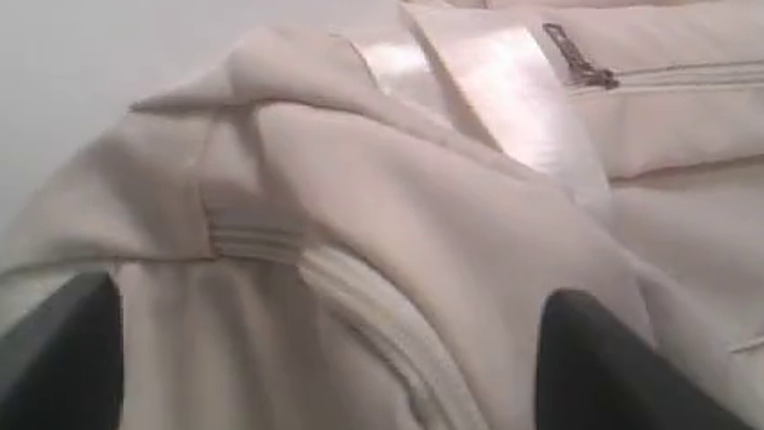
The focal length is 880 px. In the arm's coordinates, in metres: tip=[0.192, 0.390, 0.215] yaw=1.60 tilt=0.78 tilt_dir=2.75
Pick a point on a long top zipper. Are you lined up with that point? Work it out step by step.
Long top zipper: pixel (408, 369)
Where the gripper would land if lowered straight down: (90, 395)
Error right in the picture ≈ 0.030 m
Error up in the picture ≈ 0.000 m
Picture right, in the arm's axes = (cos(yaw), sin(yaw)) = (cos(1.60), sin(1.60)) = (-0.029, 1.000)
Picture up, in the arm's axes = (-sin(yaw), cos(yaw)) = (-1.000, -0.029)
Move = error right * picture right + error up * picture up = 0.030 * (-0.029, 1.000) + 0.000 * (-1.000, -0.029) = (-0.001, 0.030) m
Goal = tip + move = (0.192, 0.390) + (-0.001, 0.030) = (0.191, 0.420) m
Distance to move = sqrt((-0.001)^2 + 0.030^2) = 0.030 m
Lined up (within 0.02 m)? 0.030 >= 0.02, so no
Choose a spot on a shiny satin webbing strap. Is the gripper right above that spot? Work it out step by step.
Shiny satin webbing strap: pixel (500, 90)
Where the gripper would land if lowered straight down: (90, 395)
Error right in the picture ≈ 0.094 m
Error up in the picture ≈ 0.085 m
Picture right, in the arm's axes = (cos(yaw), sin(yaw)) = (cos(1.60), sin(1.60)) = (-0.029, 1.000)
Picture up, in the arm's axes = (-sin(yaw), cos(yaw)) = (-1.000, -0.029)
Move = error right * picture right + error up * picture up = 0.094 * (-0.029, 1.000) + 0.085 * (-1.000, -0.029) = (-0.088, 0.092) m
Goal = tip + move = (0.192, 0.390) + (-0.088, 0.092) = (0.104, 0.482) m
Distance to move = sqrt((-0.088)^2 + 0.092^2) = 0.127 m
Lined up (within 0.02 m)? 0.127 >= 0.02, so no
